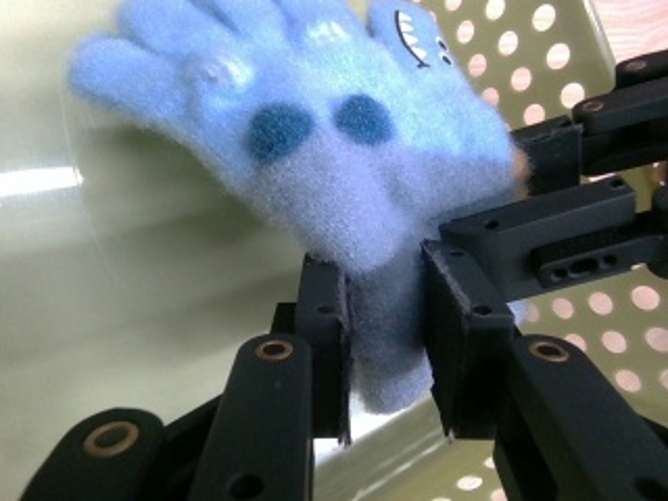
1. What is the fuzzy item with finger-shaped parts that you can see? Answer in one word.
Glove
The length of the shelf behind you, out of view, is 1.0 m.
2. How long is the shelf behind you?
1.0 m
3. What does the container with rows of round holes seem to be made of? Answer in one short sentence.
It seems to be made of smooth, shiny plastic.
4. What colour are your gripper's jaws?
Black
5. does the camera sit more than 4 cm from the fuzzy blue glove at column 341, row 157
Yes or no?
Yes
